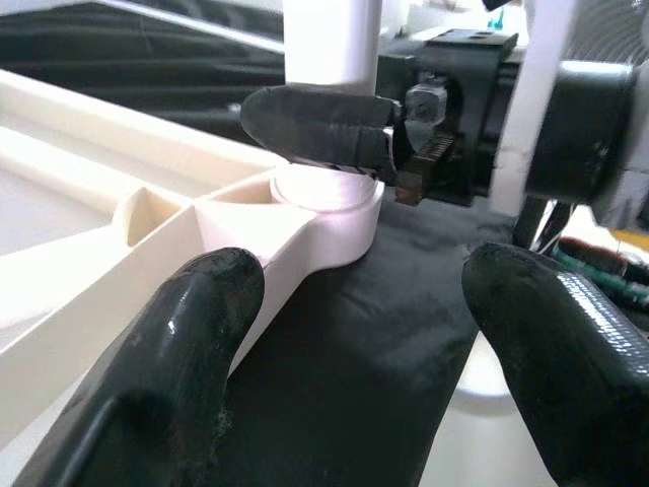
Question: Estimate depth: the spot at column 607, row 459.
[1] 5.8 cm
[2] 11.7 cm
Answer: 1

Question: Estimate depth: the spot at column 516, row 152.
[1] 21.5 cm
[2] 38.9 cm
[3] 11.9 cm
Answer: 3

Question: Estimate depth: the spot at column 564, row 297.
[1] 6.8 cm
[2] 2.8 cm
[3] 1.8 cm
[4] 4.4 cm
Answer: 1

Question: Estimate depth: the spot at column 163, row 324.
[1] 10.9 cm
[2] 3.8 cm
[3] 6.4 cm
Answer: 3

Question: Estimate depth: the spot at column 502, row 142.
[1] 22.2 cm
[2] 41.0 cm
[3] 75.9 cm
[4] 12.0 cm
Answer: 4

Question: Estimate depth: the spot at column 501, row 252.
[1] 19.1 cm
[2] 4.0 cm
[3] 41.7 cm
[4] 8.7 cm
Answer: 4

